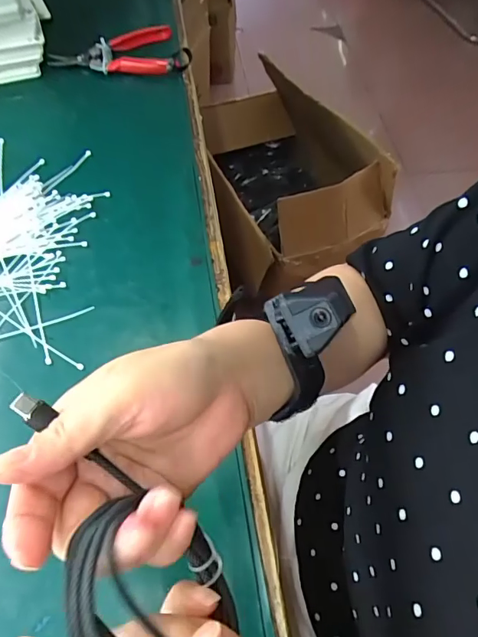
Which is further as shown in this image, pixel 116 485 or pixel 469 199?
pixel 469 199

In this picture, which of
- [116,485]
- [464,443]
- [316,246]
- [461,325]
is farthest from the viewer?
[316,246]

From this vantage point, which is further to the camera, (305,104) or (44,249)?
(305,104)

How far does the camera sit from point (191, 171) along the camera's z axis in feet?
1.666

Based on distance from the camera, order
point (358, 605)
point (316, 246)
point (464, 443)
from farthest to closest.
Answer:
point (316, 246) > point (358, 605) > point (464, 443)

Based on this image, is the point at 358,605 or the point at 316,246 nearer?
the point at 358,605

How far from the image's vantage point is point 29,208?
454 millimetres

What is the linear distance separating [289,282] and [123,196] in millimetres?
626

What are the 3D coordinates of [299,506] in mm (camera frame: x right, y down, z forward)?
(56, 175, 430)

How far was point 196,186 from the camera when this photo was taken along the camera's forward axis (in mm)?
496

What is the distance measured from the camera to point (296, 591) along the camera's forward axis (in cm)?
41.5

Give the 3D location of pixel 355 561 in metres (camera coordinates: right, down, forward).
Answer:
(0.083, 0.173, 0.328)

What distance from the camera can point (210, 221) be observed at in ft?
1.529

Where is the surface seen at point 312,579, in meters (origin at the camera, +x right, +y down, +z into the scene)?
(0.062, 0.221, 0.390)

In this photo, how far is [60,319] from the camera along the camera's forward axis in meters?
0.397

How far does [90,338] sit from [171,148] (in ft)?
0.827

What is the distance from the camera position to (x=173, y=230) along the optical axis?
46.6 centimetres

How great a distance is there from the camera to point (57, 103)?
22.15 inches

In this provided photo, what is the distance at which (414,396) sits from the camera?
0.267 meters

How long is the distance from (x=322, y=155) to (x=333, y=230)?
27.1 cm

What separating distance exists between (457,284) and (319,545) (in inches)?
9.97

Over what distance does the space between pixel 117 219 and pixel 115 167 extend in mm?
78

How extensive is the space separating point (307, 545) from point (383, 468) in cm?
16.1
